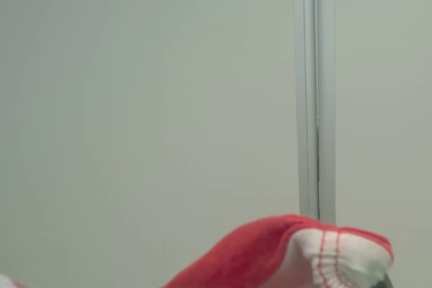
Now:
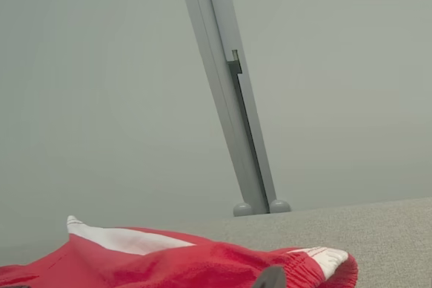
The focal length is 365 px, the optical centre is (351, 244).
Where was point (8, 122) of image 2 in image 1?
out of view
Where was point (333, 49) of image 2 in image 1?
out of view
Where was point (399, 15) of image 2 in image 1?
out of view
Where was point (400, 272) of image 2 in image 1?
out of view
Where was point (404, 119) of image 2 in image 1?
out of view
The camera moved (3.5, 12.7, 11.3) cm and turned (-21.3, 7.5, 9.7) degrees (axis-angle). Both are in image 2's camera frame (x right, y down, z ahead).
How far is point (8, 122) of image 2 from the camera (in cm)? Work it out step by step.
Same point in image 1: out of view, so can't triangulate
Estimated depth ≈ 61.7 cm
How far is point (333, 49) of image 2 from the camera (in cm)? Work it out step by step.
Same point in image 1: out of view, so can't triangulate
Estimated depth ≈ 57.3 cm
